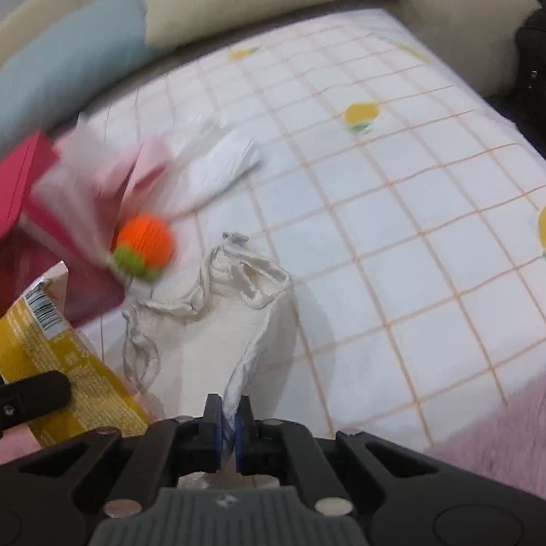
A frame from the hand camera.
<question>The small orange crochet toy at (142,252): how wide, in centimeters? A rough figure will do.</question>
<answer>roughly 4 cm</answer>
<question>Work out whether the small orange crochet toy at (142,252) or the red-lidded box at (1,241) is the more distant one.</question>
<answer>the small orange crochet toy</answer>
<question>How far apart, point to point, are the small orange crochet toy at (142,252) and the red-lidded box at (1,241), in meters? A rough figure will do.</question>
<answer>roughly 0.10 m</answer>
